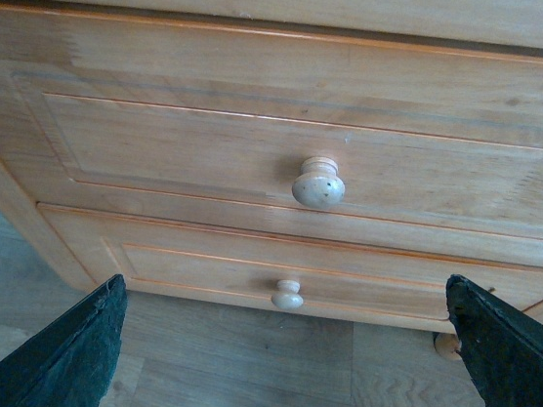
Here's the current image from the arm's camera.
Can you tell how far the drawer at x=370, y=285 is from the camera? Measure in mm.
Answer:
Approximately 299 mm.
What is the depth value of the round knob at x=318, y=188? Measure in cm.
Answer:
Close to 17.8 cm.
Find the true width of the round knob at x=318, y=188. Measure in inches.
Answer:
It's about 0.9 in across.
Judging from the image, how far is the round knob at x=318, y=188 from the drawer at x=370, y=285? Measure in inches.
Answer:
The distance is about 6.1 in.
